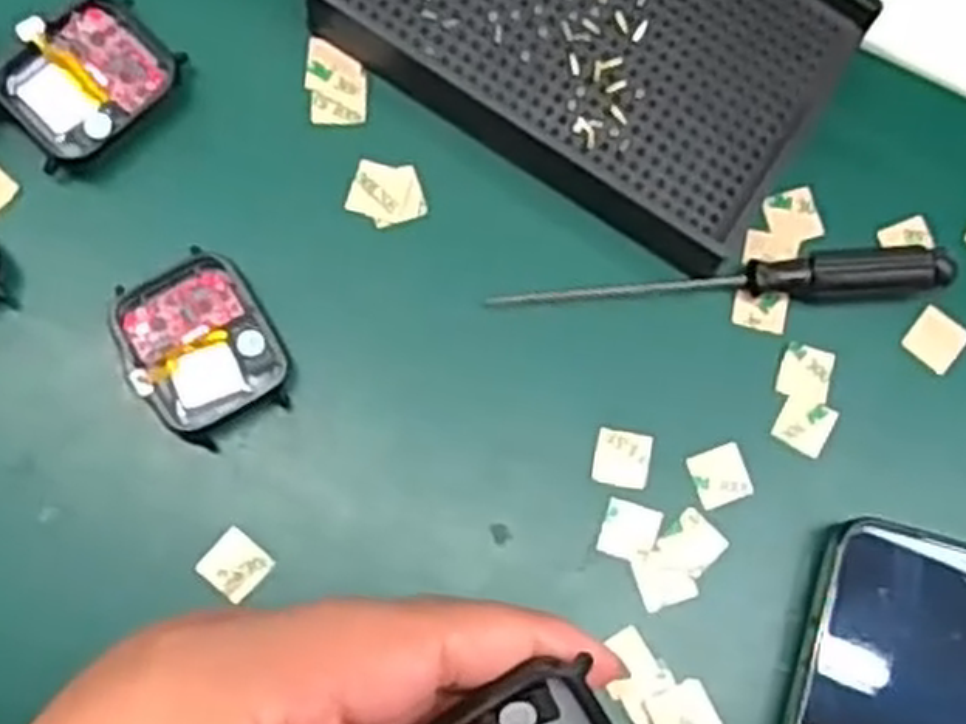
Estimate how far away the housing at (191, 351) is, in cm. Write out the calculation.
Edges: (126, 288), (215, 450)
Physical size parallel to the image plane ~ 5.0 cm
Apparent size = sqrt((215 - 126)**2 + (450 - 288)**2) = 185 px
Focal length ~ 1170 px
Distance from the camera = focal length * physical size / apparent size = 1170 * 5.0 / 185 = 31.6 cm
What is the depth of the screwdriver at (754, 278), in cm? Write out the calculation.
Edges: (499, 296), (957, 275)
Physical size parallel to the image plane ~ 13.0 cm
Apparent size = sqrt((957 - 499)**2 + (296 - 275)**2) = 458 px
Distance from the camera = focal length * physical size / apparent size = 1170 * 13.0 / 458 = 33.2 cm
